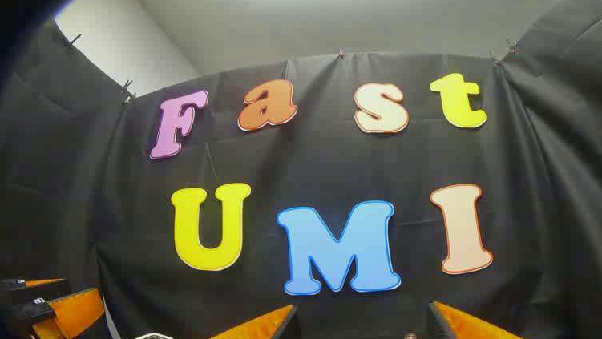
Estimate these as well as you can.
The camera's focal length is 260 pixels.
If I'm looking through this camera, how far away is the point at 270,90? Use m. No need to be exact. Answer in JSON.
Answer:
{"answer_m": 1.04}
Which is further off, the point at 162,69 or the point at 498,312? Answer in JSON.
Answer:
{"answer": "point at 162,69"}
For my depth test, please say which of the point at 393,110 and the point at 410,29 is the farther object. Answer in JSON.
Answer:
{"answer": "point at 410,29"}
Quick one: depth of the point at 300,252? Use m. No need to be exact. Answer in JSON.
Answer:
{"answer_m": 0.76}
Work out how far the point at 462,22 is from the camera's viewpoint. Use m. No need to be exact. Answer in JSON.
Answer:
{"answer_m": 1.76}
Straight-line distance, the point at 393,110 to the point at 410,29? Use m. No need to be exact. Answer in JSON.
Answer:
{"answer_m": 1.86}
